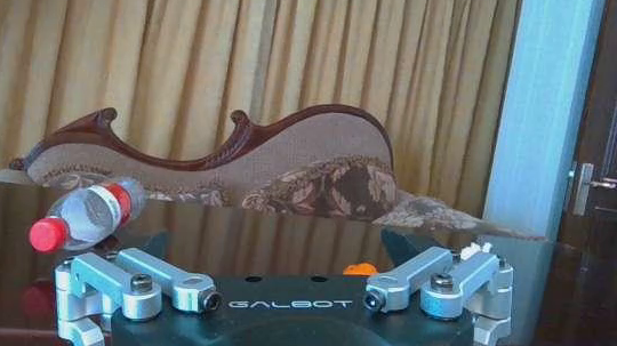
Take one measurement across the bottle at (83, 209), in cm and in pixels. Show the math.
True size ≈ 6.7 cm
Edge pixels: (72, 190), (101, 239)
Apparent size = √((101 - 72)² + (239 - 190)²) = 57 px
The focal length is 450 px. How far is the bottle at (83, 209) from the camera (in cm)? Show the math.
Distance = focal length × true size / apparent size = 450 × 6.7 / 57 = 52.9 cm
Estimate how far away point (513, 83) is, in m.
2.49
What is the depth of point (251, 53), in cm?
250.4
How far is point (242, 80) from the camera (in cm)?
251.1
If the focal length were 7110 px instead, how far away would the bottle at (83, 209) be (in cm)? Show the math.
Distance = focal length × true size / apparent size = 7110 × 6.7 / 57 = 835.7 cm
